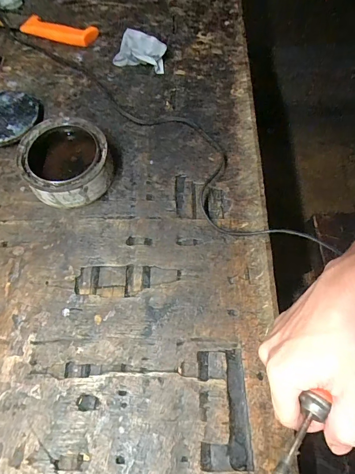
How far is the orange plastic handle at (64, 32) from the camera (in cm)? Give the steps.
Endpoints: (22, 23), (97, 38)
Actual span ≈ 11.8 cm
Span in pixels = sqrt((97 - 22)^2 + (38 - 23)^2) = 76 px
Focal length ≈ 330 px
Distance = focal length * actual span / span in pixels = 330 * 11.8 / 76 = 51.2 cm
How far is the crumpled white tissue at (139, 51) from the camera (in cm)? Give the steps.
Endpoints: (112, 60), (164, 70)
Actual span ≈ 7.9 cm
Span in pixels = sqrt((164 - 112)^2 + (70 - 60)^2) = 53 px
Distance = focal length * actual span / span in pixels = 330 * 7.9 / 53 = 49.2 cm
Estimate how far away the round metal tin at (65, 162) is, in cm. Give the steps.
Endpoints: (16, 162), (113, 162)
Actual span ≈ 11.8 cm
Span in pixels = 113 - 16 = 97 px
Distance = focal length * actual span / span in pixels = 330 * 11.8 / 97 = 40.1 cm
